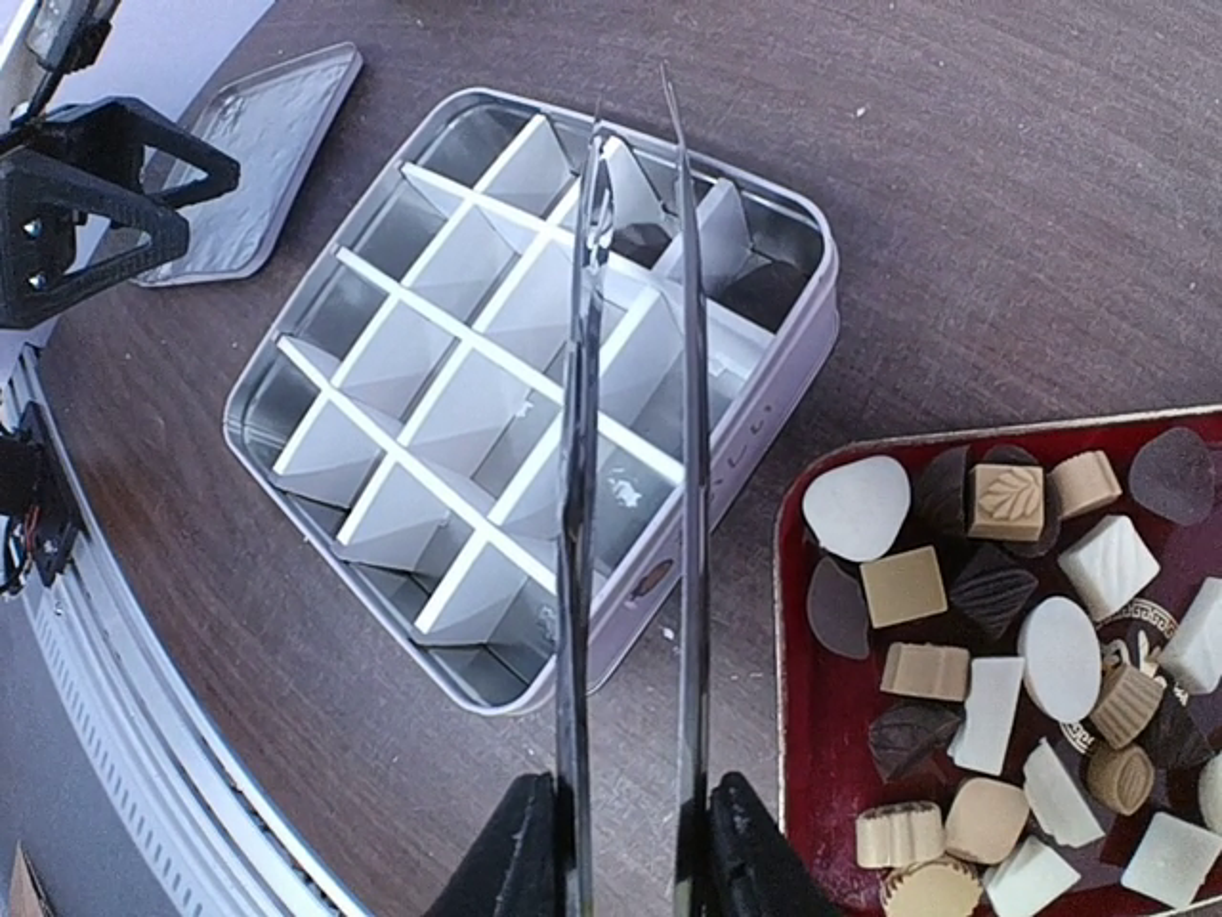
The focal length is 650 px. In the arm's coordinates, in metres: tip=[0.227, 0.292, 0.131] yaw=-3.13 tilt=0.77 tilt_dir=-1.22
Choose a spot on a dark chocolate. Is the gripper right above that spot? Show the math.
Dark chocolate: at (995, 587)
Spot straight below the gripper: (631, 801)
Gap right in the picture ≈ 0.083 m
Gap up in the picture ≈ 0.036 m
Picture right, in the arm's axes = (cos(yaw), sin(yaw)) = (cos(-3.13), sin(-3.13)) = (-1.000, -0.012)
Picture up, in the arm's axes = (-sin(yaw), cos(yaw)) = (0.012, -1.000)
Move = gap right × picture right + gap up × picture up = 0.083 × (-1.000, -0.012) + 0.036 × (0.012, -1.000) = (-0.083, -0.037) m
Target = tip + move = (0.227, 0.292) + (-0.083, -0.037) = (0.144, 0.255) m
Length of the move = √((-0.083)² + (-0.037)²) = 0.091 m
Lined up (within 0.02 m)? 0.091 ≥ 0.02, so no
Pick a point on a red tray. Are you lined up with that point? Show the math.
Red tray: at (829, 692)
Spot straight below the gripper: (631, 801)
Gap right in the picture ≈ 0.030 m
Gap up in the picture ≈ 0.009 m
Picture right, in the arm's axes = (cos(yaw), sin(yaw)) = (cos(-3.13), sin(-3.13)) = (-1.000, -0.012)
Picture up, in the arm's axes = (-sin(yaw), cos(yaw)) = (0.012, -1.000)
Move = gap right × picture right + gap up × picture up = 0.030 × (-1.000, -0.012) + 0.009 × (0.012, -1.000) = (-0.030, -0.009) m
Target = tip + move = (0.227, 0.292) + (-0.030, -0.009) = (0.197, 0.283) m
Length of the move = √((-0.030)² + (-0.009)²) = 0.031 m
Lined up (within 0.02 m)? 0.031 ≥ 0.02, so no
